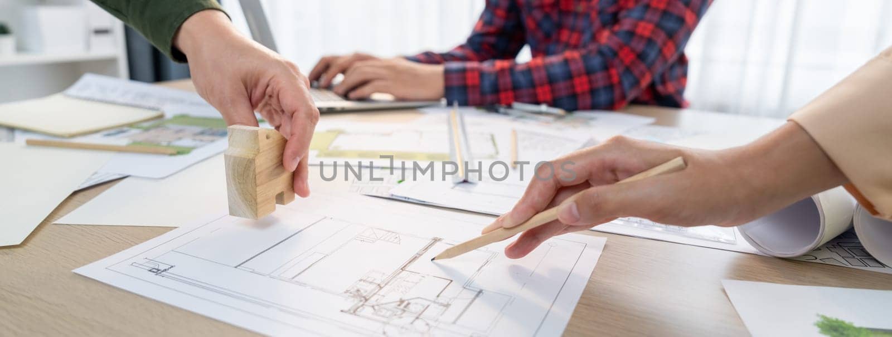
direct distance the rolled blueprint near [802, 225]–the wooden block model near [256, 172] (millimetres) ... 384
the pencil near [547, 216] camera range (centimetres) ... 41
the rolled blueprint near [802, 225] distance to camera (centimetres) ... 47
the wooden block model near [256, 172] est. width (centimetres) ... 5
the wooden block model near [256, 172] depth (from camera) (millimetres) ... 482
